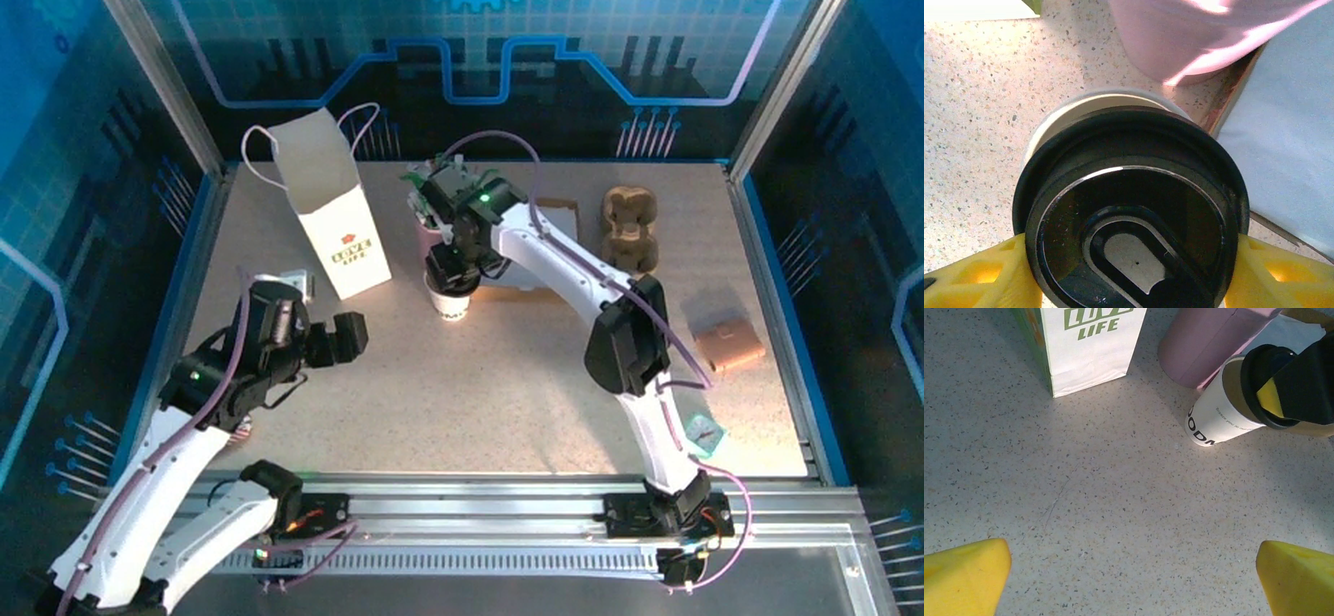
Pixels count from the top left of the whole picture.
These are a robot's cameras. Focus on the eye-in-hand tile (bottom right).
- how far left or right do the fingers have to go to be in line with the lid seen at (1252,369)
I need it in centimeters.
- 11.6 cm to the right, approximately.
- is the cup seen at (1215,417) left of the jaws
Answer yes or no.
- No.
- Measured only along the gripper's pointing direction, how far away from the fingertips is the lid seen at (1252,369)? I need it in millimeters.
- Approximately 191 mm.
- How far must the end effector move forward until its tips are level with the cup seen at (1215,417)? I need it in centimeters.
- About 21.6 cm, forward only.
